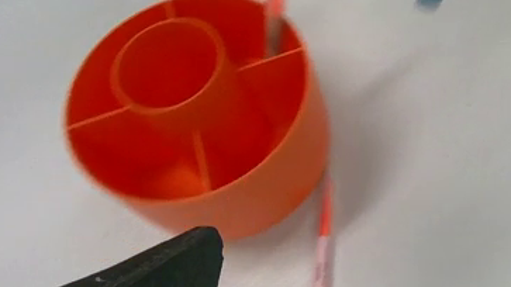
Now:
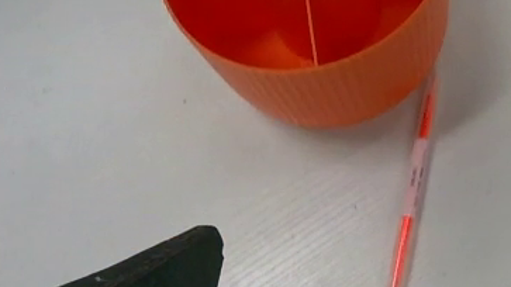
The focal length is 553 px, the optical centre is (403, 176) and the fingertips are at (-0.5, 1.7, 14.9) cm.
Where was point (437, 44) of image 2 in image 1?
[324, 151]
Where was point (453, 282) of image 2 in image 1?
out of view
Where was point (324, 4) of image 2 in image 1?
[213, 138]
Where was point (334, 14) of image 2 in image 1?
[223, 145]
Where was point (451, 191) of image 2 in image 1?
[354, 279]
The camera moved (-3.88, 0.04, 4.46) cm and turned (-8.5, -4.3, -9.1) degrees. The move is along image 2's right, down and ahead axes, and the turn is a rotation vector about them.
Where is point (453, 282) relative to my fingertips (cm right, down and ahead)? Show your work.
In image 1: out of view, so can't triangulate
Depth by eye ≈ 30.9 cm
Right of the camera = (x - centre x) · depth / focal length = (453 - 403) · 30.9 / 553 = 2.8 cm
Down from the camera = (y - centre y) · depth / focal length = (282 - 176) · 30.9 / 553 = 5.9 cm
Offset = (right, down, depth) - fingertips = (2.8, 5.9, 30.9) - (-0.5, 1.7, 14.9) = (3.3, 4.2, 16.0) cm
Would closing now pinch that exact spot? no
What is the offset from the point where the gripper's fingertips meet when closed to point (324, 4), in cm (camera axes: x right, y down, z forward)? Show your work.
In image 1: (213, 138)
Lens distortion: small
Without the rotation = (213, 138) rotated by (8.5, 4.3, 9.1) degrees = (269, 29)
Parallax in x = 269 - 324 = -55 px
Pixels from centre = 269 - 403 = -134 px
Depth = (focal length · move right - pixels from centre · move ahead) / parallax = (553 · (-3.88) - (-134) · 4.46) / (-55) = (-2145.64 - (-597.64)) / (-55) = -1548 / (-55) = 28.1 cm
Right of the camera = (x - centre x) · depth / focal length = (324 - 403) · 28.1 / 553 = -4.0 cm
Down from the camera = (y - centre y) · depth / focal length = (4 - 176) · 28.1 / 553 = -8.7 cm
Offset = (right, down, depth) - fingertips = (-4.0, -8.7, 28.1) - (-0.5, 1.7, 14.9) = (-3.5, -10.4, 13.2) cm
Would closing now pinch that exact spot? no
